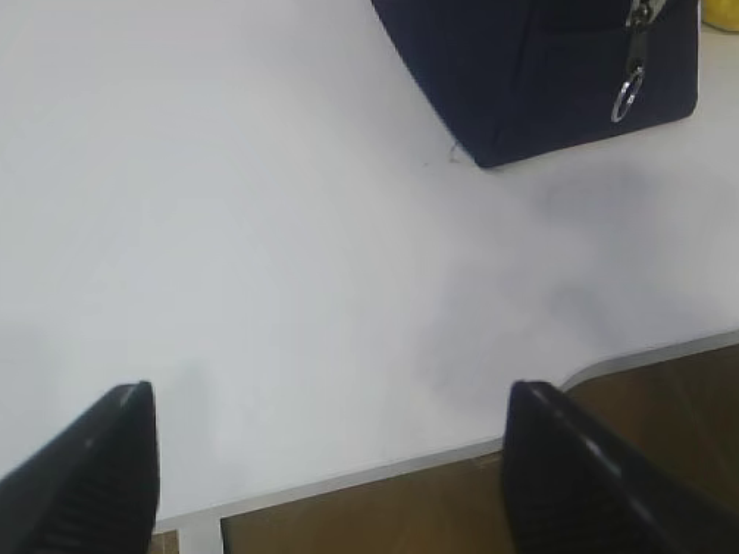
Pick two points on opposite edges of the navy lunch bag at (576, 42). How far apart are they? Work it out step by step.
Real size: about 18.5 cm
Edges: (393, 42), (698, 42)
Apparent size = 698 - 393 = 305 px
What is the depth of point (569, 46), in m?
0.35
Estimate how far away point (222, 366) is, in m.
0.38
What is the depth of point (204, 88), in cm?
50.6
